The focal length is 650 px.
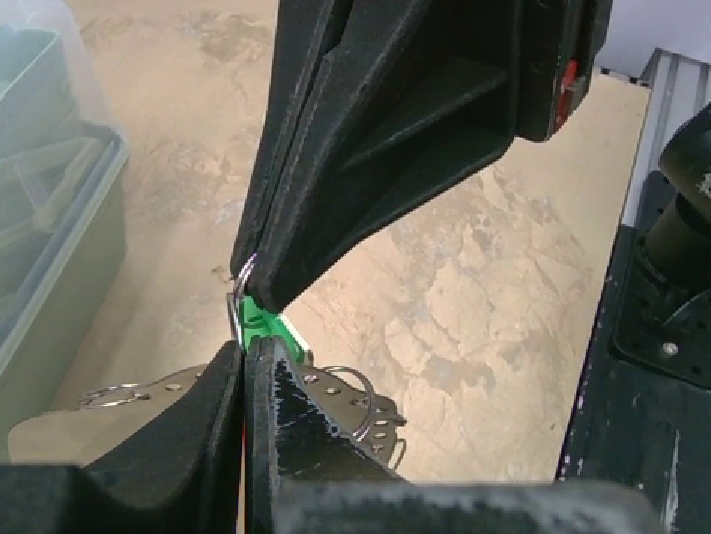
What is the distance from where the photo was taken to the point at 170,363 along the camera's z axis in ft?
1.396

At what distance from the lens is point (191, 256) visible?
47.9 cm

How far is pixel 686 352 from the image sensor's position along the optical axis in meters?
0.472

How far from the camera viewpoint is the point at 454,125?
0.548 ft

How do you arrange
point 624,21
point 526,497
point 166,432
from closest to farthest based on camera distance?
1. point 526,497
2. point 166,432
3. point 624,21

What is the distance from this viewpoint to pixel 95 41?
2.035 feet

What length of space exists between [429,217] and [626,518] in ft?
1.646

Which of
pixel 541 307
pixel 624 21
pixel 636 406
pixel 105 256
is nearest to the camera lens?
pixel 105 256

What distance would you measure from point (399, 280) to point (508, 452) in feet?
0.464

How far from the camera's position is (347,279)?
485 mm

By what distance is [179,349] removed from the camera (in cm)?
43.3

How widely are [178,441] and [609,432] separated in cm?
40.6

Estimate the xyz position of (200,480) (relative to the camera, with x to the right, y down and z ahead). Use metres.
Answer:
(-0.017, 0.024, 0.072)

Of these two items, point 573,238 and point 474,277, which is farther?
point 573,238

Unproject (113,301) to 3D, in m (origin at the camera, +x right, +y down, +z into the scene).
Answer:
(-0.173, 0.025, 0.446)

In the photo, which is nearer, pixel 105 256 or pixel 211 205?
pixel 105 256

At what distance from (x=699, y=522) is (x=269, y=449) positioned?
1.326 feet

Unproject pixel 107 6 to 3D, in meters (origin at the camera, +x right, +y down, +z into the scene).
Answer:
(-0.267, -0.280, 0.658)

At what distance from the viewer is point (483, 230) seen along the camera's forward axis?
530mm

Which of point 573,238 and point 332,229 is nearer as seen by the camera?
point 332,229

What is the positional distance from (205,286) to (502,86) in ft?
1.138

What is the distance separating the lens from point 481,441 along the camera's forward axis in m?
0.425

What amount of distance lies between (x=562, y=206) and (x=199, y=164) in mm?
308
